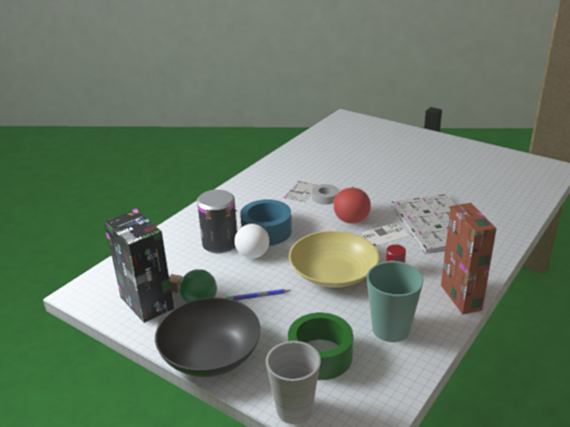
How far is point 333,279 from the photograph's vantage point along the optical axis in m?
1.189

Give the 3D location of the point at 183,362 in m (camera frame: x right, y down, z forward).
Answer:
(-0.162, 0.236, 1.017)

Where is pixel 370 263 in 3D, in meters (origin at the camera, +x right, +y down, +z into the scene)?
(0.160, 0.094, 1.199)

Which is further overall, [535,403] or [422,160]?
[535,403]

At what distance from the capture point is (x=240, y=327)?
1064mm

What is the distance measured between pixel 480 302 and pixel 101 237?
2288 mm

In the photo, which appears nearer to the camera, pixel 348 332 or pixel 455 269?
pixel 348 332

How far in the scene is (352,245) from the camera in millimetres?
1252

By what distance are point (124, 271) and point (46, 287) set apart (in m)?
1.803

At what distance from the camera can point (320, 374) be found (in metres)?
0.978

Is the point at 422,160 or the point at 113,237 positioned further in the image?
the point at 422,160

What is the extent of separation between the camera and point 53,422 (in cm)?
210.9

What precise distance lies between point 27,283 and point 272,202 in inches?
70.91

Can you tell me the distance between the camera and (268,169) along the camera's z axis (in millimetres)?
1575

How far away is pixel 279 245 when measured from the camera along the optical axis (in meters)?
1.295

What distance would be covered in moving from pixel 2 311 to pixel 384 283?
2.032 meters

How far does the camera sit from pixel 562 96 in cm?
232.4
